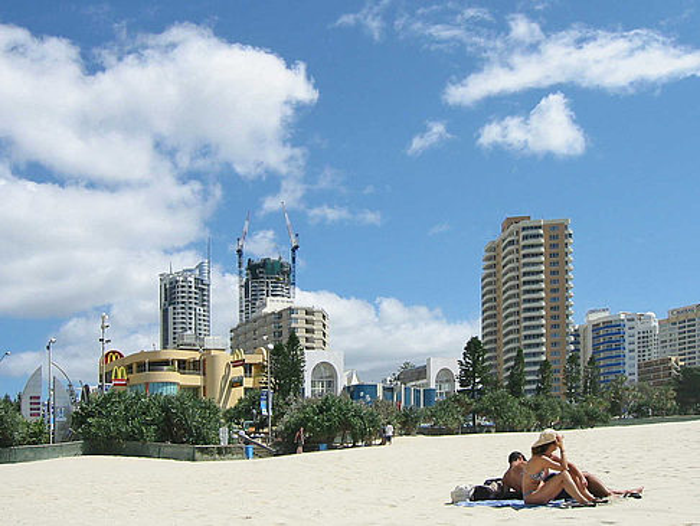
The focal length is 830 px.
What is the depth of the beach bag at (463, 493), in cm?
1027.3
